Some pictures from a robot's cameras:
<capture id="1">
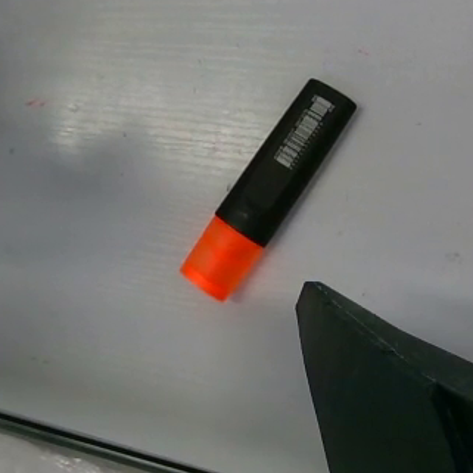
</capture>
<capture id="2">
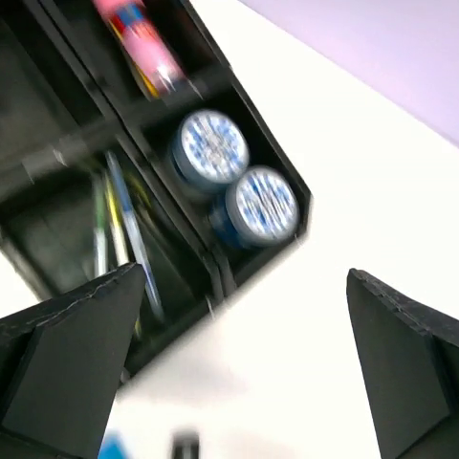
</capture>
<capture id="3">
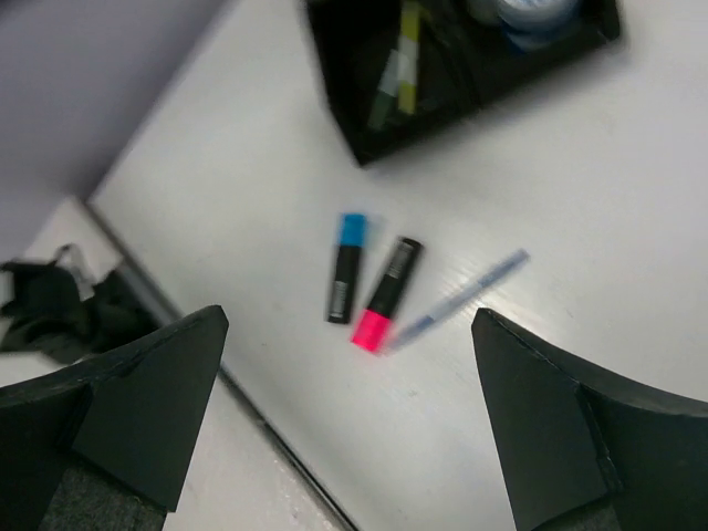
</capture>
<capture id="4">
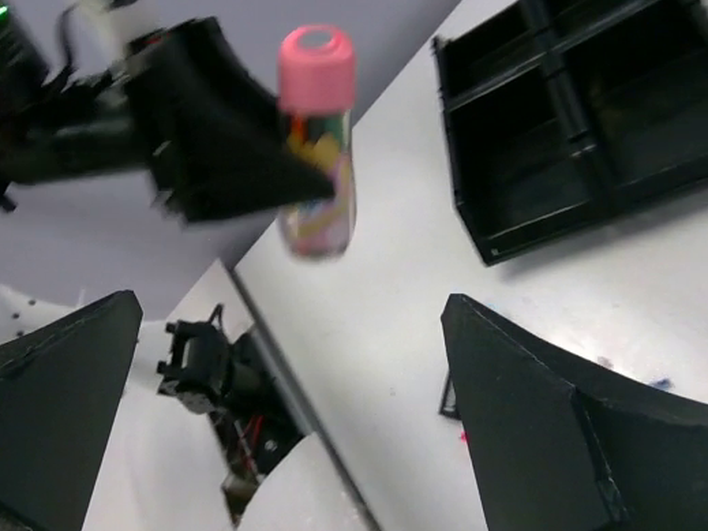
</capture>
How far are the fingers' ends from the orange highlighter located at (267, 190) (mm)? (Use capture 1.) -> 120 millimeters.
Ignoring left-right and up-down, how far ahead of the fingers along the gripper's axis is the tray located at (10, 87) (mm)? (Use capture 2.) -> 228 millimeters.
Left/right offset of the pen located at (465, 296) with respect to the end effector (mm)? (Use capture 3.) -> 89 millimeters to the right.
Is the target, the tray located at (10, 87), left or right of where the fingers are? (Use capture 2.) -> Left.
